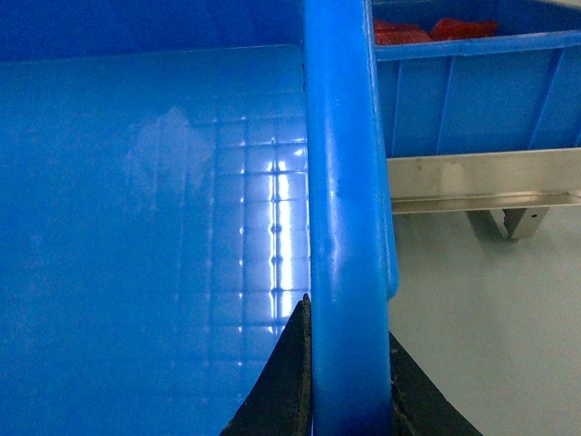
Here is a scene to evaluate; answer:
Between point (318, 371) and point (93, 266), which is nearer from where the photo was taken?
point (318, 371)

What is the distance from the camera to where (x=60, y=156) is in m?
0.269

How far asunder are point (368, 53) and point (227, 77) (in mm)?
212

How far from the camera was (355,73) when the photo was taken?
0.294 feet

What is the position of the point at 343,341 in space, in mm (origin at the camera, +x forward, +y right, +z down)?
(72, 9, 23)

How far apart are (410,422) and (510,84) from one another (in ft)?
1.716

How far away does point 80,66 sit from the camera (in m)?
0.288

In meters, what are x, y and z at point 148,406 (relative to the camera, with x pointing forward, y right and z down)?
(0.214, -0.089, 0.108)

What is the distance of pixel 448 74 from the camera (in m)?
0.454

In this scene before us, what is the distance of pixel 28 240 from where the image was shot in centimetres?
25.4

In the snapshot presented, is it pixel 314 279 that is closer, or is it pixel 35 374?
pixel 314 279

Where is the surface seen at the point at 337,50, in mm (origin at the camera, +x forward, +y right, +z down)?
(90, 10, -43)

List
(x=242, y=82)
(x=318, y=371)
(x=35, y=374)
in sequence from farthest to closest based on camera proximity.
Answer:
(x=242, y=82)
(x=35, y=374)
(x=318, y=371)

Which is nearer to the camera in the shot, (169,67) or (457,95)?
(169,67)

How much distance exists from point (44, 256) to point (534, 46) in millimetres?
540

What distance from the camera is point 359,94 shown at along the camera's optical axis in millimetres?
88

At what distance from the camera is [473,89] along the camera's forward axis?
18.51 inches

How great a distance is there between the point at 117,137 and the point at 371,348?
0.866ft

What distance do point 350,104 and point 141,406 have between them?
21.5 centimetres

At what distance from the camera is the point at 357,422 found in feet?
0.223

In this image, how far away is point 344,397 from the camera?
0.069m

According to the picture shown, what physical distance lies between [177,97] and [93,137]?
7.0 cm

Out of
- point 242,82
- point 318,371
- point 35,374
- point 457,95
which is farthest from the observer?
point 457,95
